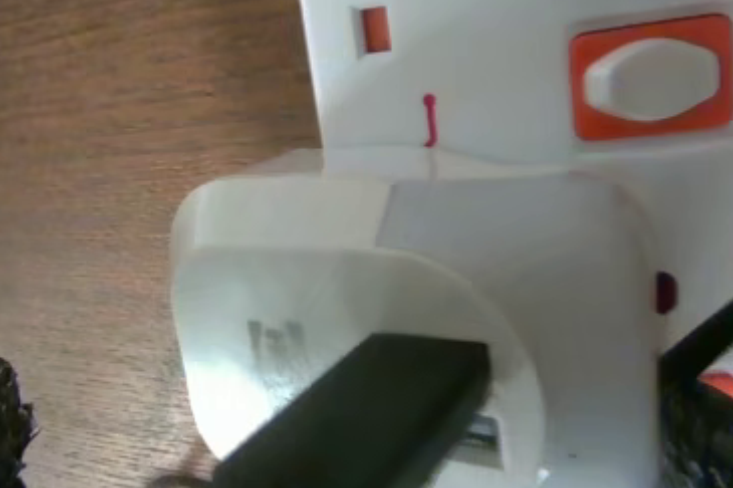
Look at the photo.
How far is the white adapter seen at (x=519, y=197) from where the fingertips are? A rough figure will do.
4 cm
